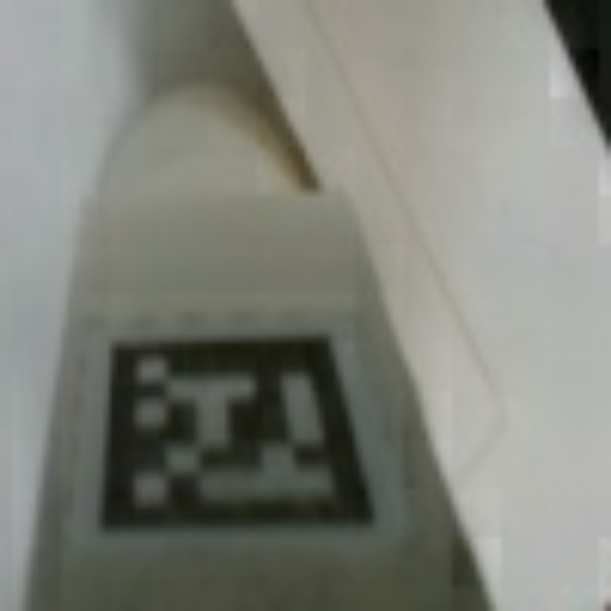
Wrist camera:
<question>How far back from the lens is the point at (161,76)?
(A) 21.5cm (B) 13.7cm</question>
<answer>B</answer>
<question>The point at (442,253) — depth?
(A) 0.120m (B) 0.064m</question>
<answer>A</answer>
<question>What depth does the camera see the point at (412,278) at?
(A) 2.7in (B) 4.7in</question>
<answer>B</answer>
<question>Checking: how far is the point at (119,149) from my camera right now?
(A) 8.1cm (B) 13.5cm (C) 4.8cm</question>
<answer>B</answer>
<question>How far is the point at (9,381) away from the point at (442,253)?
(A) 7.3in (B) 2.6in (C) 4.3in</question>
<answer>B</answer>
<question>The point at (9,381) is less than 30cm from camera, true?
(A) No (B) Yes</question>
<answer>B</answer>
